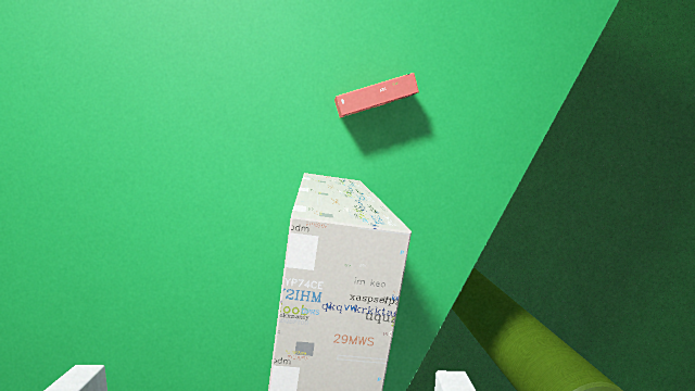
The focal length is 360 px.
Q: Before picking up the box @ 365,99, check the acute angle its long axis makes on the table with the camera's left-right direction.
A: ~17°
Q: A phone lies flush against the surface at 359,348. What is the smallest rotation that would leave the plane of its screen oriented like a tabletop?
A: ~0°
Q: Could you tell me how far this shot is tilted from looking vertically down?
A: ~11°
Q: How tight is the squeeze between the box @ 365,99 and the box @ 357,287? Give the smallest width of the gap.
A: ~5.4 cm
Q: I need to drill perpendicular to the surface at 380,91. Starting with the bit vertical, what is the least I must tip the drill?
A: ~0°
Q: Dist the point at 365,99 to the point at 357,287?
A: ~18.3 cm
